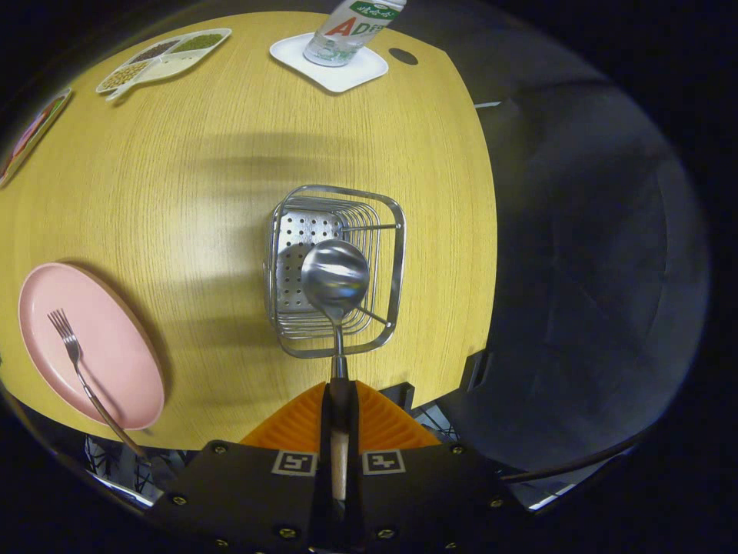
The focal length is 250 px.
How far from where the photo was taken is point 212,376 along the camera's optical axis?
0.651ft

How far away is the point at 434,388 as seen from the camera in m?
0.37

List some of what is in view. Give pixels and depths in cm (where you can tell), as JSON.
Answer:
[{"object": "white square coaster", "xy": [339, 73]}, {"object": "pink plate", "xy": [116, 369]}, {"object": "spoon", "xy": [336, 281], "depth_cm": 14.2}, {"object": "bottle", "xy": [350, 27]}, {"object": "wire cutlery holder", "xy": [393, 262]}, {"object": "fork", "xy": [75, 356]}]

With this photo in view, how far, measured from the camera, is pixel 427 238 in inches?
11.87

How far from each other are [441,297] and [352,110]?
0.29 m

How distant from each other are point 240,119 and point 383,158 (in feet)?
0.54

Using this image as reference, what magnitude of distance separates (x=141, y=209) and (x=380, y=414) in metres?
0.26

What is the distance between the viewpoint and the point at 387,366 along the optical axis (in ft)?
1.00

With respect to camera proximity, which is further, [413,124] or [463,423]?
[463,423]

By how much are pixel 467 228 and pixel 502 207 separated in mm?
446

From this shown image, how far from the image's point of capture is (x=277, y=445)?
0.07 metres

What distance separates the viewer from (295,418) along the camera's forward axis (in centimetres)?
9.1

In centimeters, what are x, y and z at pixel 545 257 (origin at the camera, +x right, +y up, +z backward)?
(51.0, 7.0, -59.5)

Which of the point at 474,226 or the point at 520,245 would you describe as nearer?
the point at 474,226

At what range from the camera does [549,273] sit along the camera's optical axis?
600 mm

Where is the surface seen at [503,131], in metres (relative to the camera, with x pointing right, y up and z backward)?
(0.390, 0.470, -0.518)

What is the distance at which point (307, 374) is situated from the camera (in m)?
0.25

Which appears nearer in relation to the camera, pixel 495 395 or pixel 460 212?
pixel 460 212
